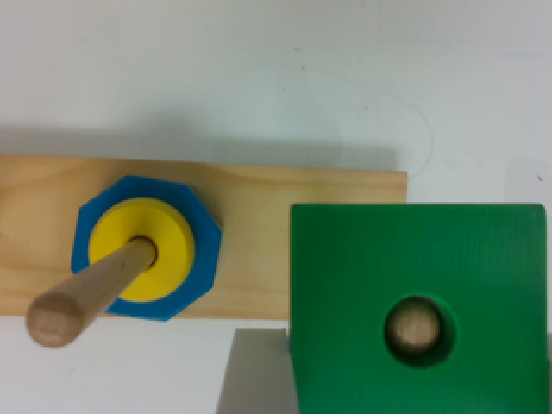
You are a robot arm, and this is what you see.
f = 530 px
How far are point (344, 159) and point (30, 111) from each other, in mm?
181 mm

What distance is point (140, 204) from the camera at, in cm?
24.0 cm

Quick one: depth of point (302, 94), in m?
0.308 m

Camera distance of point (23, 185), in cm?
28.4 cm

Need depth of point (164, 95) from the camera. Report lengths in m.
0.304 m

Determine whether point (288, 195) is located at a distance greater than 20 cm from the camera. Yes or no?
yes

